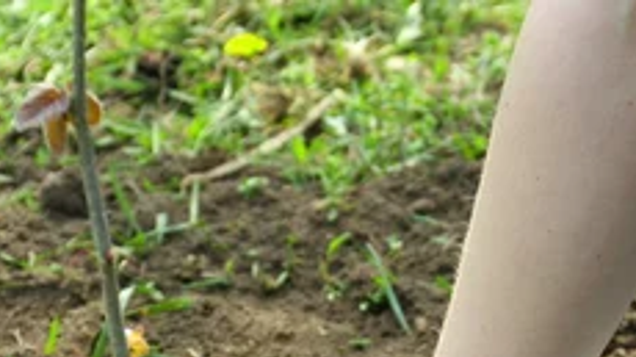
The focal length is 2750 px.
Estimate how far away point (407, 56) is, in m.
1.563
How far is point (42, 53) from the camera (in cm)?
153.1
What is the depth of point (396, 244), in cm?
139.0
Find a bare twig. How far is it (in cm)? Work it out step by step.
Location: (266, 145)
Edge pixels: (186, 186), (338, 101)
Size in pixels = √((338 − 186)² + (186 − 101)²) = 174 px
Actual size ≈ 9.3 cm
Distance = focal length × actual size ÷ size in pixels = 2750 × 9.3 ÷ 174 = 147.0 cm
